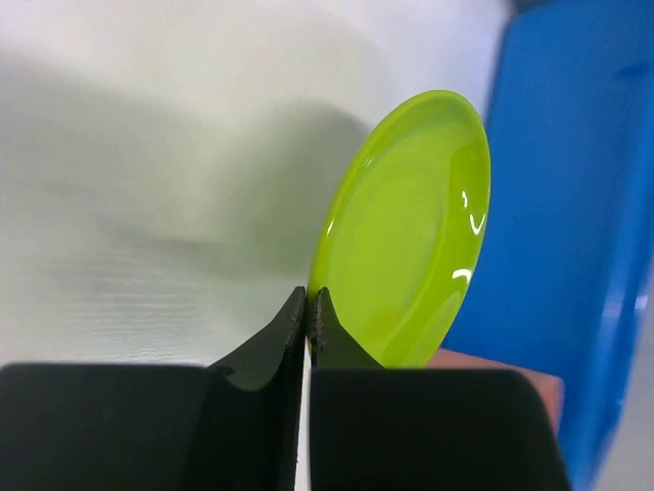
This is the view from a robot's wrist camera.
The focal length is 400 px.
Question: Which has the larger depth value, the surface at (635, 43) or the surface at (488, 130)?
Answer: the surface at (488, 130)

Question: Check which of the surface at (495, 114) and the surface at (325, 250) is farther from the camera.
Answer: the surface at (495, 114)

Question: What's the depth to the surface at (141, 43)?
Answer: about 17.3 centimeters

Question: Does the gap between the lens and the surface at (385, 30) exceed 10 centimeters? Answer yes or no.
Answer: yes

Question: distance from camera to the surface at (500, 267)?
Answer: about 38.5 centimeters

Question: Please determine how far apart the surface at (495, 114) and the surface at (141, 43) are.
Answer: about 34.7 centimeters

